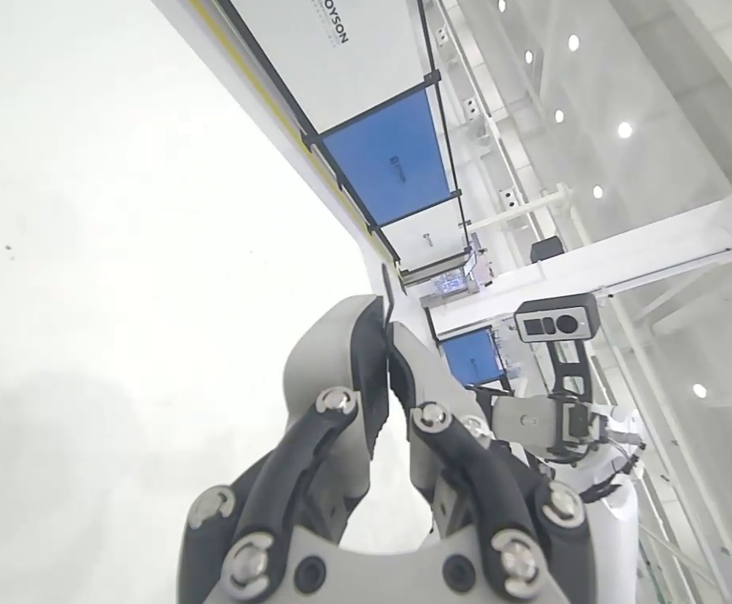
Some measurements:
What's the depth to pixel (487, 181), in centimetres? 499.0 centimetres or so.
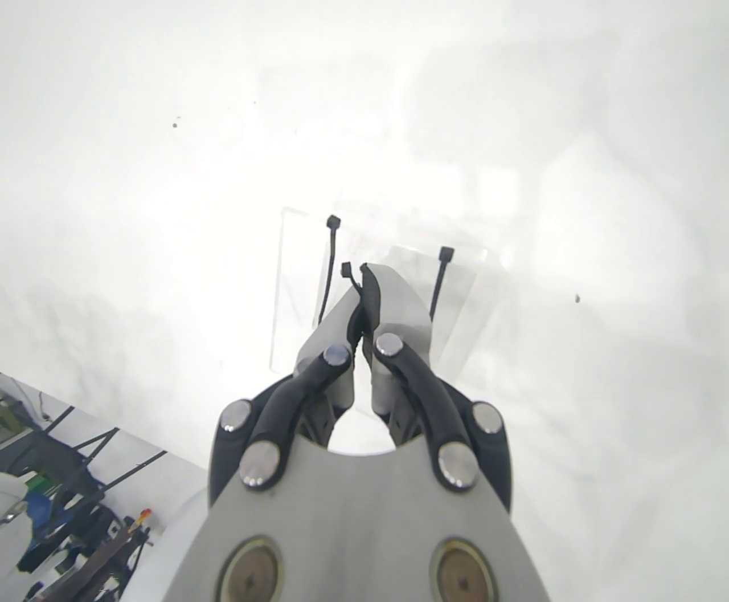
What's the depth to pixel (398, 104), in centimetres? 11.4 centimetres or so.
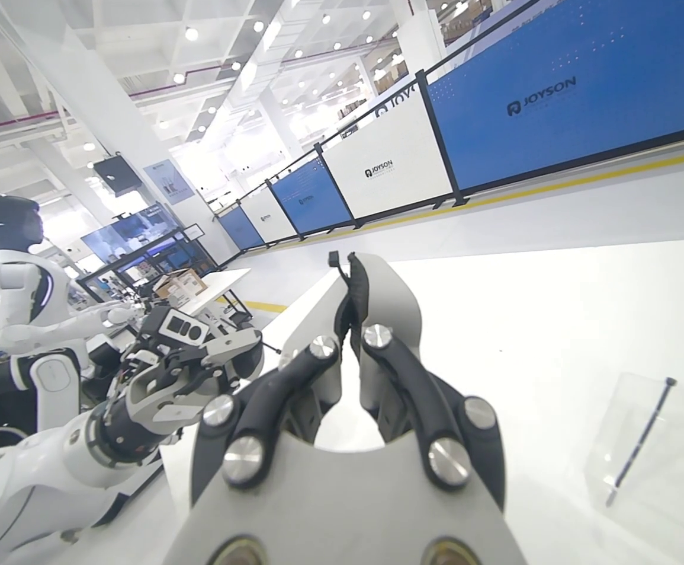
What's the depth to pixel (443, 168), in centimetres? 234.8 centimetres or so.
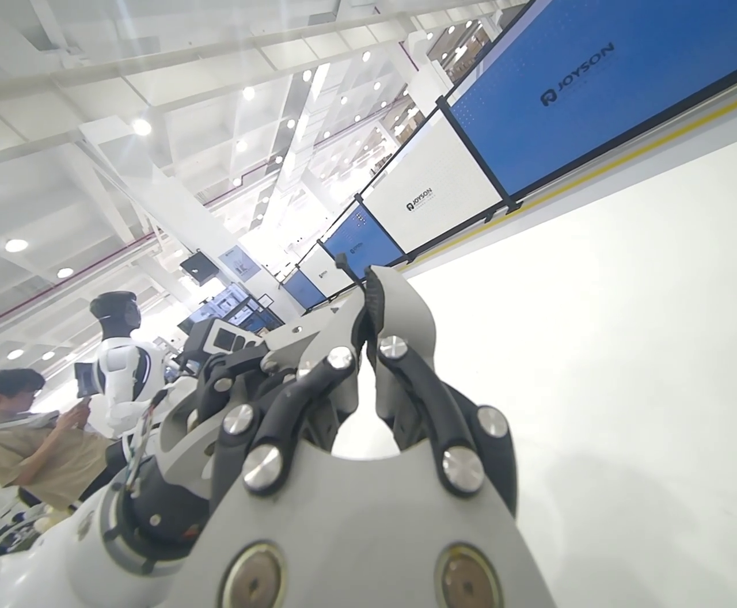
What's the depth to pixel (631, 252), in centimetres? 25.9 centimetres or so.
